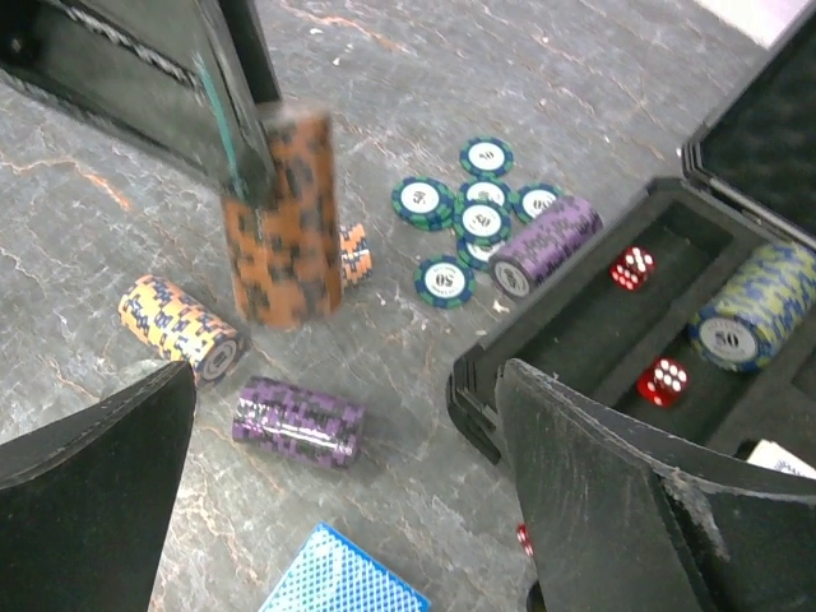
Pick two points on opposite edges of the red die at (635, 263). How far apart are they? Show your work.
True size: about 2.4 cm
Edge pixels: (619, 285), (645, 251)
Size in pixels = sqrt((645 - 619)^2 + (285 - 251)^2) = 43 px
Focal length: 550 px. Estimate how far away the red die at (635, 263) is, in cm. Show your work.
Depth = focal length * true size / size in pixels = 550 * 2.4 / 43 = 30.7 cm
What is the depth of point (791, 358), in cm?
28.0
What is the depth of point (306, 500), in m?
0.308
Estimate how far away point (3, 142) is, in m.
0.447
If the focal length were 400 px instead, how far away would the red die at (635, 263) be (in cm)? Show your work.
Depth = focal length * true size / size in pixels = 400 * 2.4 / 43 = 22.3 cm
